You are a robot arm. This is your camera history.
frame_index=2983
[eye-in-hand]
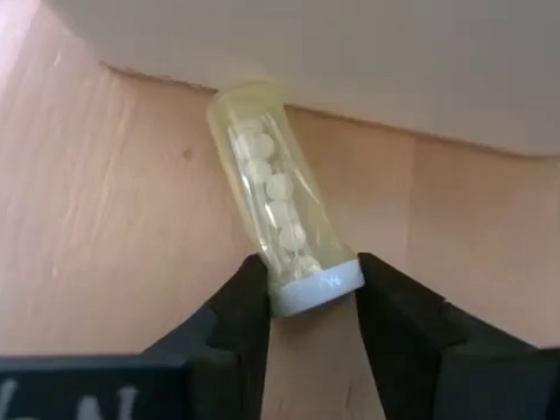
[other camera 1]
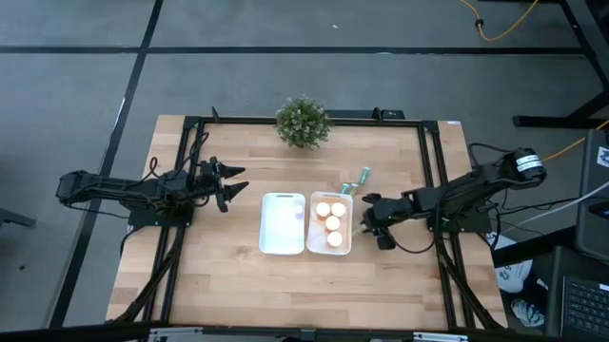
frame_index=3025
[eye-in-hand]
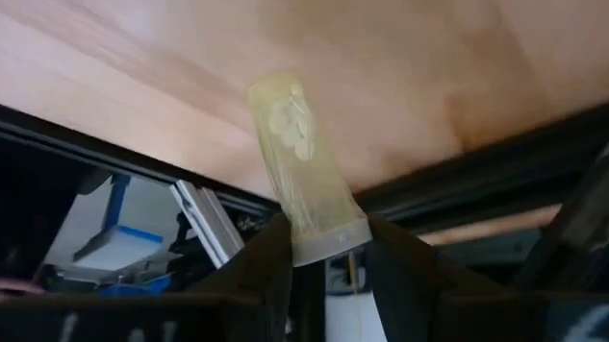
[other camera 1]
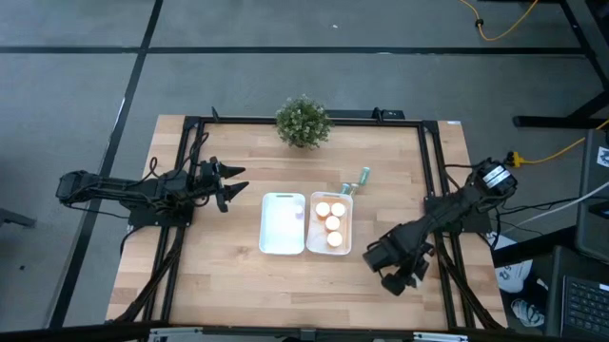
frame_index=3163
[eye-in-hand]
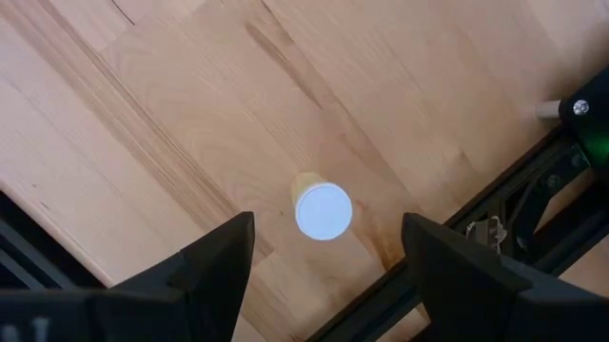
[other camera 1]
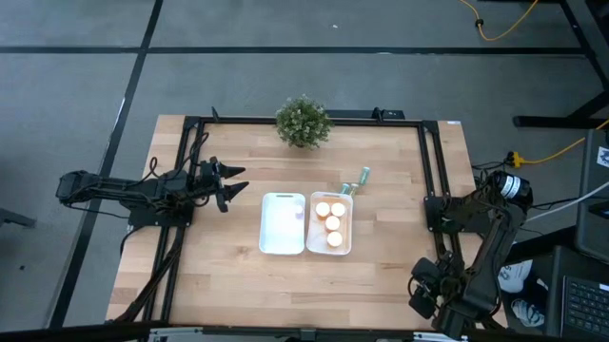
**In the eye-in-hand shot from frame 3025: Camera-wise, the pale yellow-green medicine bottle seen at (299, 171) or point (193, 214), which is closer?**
The pale yellow-green medicine bottle seen at (299, 171)

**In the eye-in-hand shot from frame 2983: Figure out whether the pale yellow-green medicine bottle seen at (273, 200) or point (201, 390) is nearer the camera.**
Point (201, 390)

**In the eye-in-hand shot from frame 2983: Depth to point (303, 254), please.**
0.099 m

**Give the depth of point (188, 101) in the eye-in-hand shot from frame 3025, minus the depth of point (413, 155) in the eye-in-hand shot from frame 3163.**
-0.059 m

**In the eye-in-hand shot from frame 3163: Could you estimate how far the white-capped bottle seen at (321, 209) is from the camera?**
0.134 m

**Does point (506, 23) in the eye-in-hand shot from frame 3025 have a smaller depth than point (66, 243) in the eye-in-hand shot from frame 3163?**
Yep

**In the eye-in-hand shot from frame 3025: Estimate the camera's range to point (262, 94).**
0.104 m

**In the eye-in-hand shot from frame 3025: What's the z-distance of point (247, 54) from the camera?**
0.121 m

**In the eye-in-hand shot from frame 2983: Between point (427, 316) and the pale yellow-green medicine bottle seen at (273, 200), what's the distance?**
0.049 m

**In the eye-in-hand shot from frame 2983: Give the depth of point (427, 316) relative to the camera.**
0.071 m

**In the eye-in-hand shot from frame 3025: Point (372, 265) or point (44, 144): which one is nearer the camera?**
Point (372, 265)

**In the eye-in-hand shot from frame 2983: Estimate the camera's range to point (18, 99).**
0.129 m

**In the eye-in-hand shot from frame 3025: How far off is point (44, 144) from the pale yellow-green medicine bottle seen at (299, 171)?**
0.170 m

